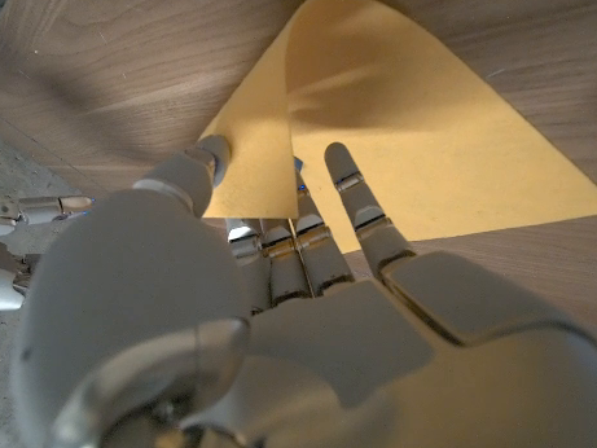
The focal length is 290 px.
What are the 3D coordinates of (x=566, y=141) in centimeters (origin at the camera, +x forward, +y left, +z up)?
(17.5, -13.5, 3.8)

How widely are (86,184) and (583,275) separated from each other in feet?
2.977

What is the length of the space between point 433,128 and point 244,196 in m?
0.120

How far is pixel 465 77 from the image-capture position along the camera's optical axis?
0.513ft

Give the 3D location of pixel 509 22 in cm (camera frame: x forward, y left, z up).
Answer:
(13.7, -8.4, 7.5)

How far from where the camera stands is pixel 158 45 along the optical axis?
0.206m

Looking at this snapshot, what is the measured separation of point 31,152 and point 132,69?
65.7 centimetres

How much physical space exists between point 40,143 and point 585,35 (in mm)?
768

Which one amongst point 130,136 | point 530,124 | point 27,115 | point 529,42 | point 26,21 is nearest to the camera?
point 529,42

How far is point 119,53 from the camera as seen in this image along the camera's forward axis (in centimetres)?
22.6

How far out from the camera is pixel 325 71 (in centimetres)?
17.0

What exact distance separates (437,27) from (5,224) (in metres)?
0.319

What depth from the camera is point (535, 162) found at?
0.186m

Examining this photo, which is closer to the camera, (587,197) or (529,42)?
(529,42)

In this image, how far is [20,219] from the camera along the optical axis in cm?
21.3

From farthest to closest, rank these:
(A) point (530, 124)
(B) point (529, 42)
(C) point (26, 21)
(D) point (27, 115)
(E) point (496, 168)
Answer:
(D) point (27, 115) → (C) point (26, 21) → (E) point (496, 168) → (A) point (530, 124) → (B) point (529, 42)

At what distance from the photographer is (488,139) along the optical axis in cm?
17.9

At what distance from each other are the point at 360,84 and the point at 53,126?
0.519 m

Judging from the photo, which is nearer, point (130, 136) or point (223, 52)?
point (223, 52)

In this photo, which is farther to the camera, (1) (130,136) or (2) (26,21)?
(1) (130,136)

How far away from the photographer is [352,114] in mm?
187

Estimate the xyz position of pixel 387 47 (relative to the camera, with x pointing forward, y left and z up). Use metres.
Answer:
(0.152, -0.041, 0.079)

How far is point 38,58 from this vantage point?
0.273m
